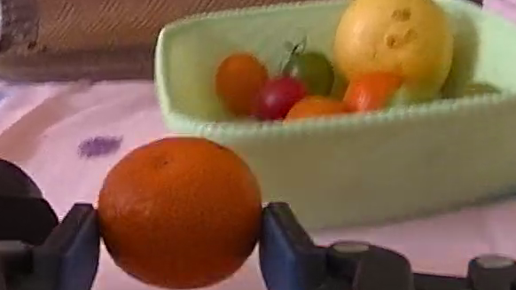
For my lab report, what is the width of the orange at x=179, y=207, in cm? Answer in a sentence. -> The true width of the orange at x=179, y=207 is 3.4 centimetres.
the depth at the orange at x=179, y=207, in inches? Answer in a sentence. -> The orange at x=179, y=207 has a depth from the camera of 5.1 inches.
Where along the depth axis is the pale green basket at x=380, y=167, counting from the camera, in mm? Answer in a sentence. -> The range from the camera to the pale green basket at x=380, y=167 is 229 millimetres.
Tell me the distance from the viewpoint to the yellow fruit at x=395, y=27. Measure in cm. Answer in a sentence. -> From the viewpoint of this photo, the yellow fruit at x=395, y=27 is 32.2 centimetres away.
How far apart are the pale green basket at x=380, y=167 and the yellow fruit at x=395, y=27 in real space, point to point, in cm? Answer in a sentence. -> Measured point to point, the pale green basket at x=380, y=167 and the yellow fruit at x=395, y=27 are 11.4 centimetres apart.
